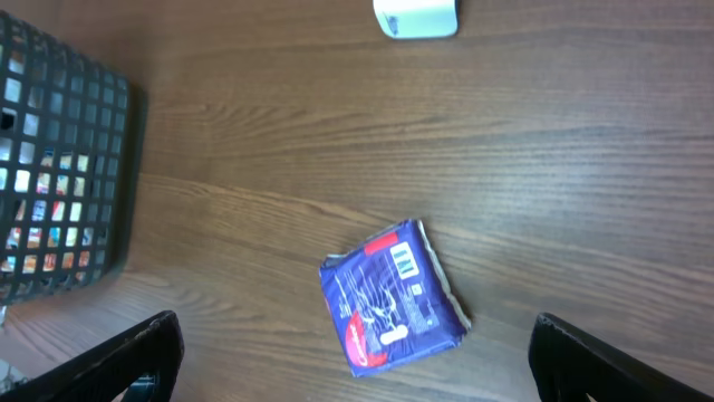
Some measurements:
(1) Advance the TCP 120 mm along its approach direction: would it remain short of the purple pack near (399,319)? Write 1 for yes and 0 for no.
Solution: 1
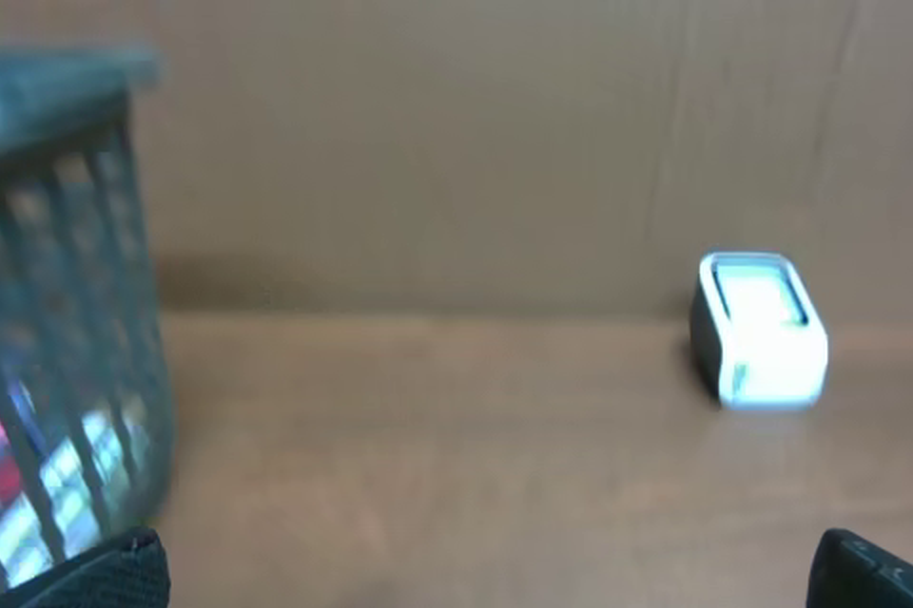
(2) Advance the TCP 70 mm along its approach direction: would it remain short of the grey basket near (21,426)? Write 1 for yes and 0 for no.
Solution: 1
